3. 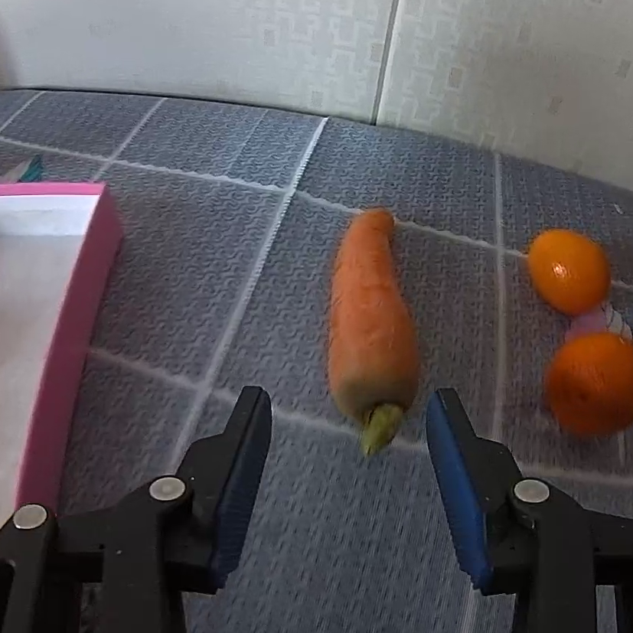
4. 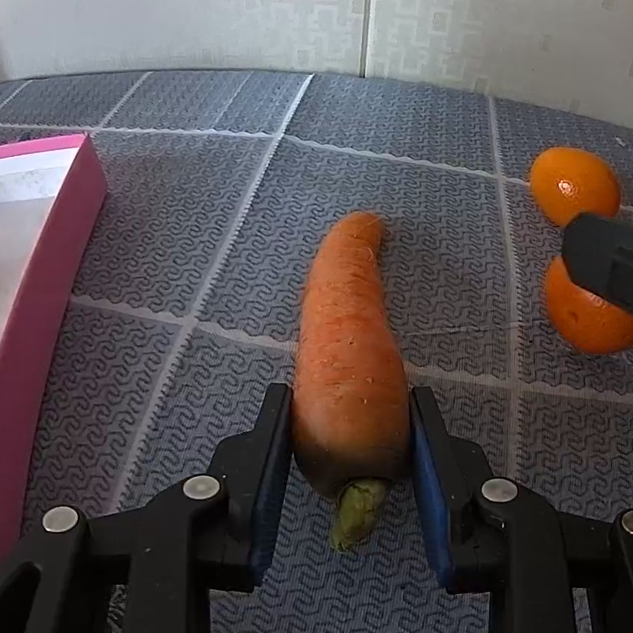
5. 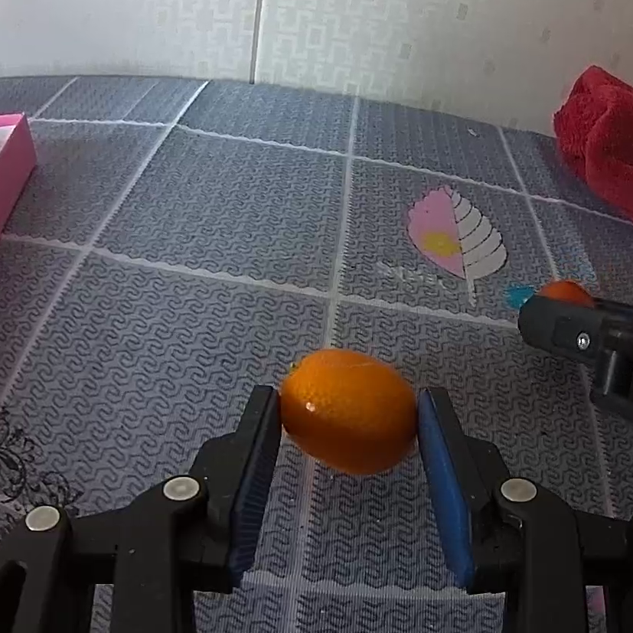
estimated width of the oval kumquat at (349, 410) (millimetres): 37
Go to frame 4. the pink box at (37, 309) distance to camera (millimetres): 124
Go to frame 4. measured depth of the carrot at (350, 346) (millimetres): 114
